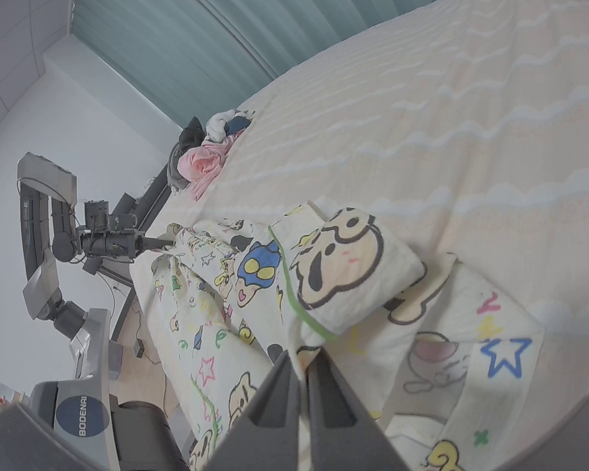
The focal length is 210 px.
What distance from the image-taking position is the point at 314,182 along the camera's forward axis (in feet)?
0.808

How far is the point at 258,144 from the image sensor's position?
489 millimetres

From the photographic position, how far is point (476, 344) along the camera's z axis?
7.4 cm

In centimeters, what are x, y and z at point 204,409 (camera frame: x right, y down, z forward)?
(-7.8, 14.9, 13.5)

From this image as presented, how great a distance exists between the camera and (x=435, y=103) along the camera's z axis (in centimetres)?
17.2

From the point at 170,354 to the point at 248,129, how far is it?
707 millimetres

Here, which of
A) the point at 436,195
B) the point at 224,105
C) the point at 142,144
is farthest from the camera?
the point at 142,144

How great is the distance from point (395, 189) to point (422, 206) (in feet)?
0.106

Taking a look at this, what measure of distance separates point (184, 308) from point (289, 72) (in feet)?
4.255

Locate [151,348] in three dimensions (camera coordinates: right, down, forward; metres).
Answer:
(-1.114, 0.868, 1.282)

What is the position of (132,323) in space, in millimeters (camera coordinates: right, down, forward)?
(-1814, 964, 1828)

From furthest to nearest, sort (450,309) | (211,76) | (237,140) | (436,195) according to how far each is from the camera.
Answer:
1. (211,76)
2. (237,140)
3. (436,195)
4. (450,309)

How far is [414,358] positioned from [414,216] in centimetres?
9.5

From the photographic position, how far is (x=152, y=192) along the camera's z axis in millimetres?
2174

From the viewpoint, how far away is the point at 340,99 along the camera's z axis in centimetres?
34.7

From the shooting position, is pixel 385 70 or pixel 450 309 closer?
pixel 450 309

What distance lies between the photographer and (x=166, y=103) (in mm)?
1988

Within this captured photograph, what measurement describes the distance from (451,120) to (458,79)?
0.085 meters

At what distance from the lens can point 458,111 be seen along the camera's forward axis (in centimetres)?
14.5

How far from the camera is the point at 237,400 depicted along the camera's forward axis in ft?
0.372

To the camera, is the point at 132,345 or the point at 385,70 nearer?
the point at 385,70

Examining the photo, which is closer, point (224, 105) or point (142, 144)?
point (224, 105)

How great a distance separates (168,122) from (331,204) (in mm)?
2946
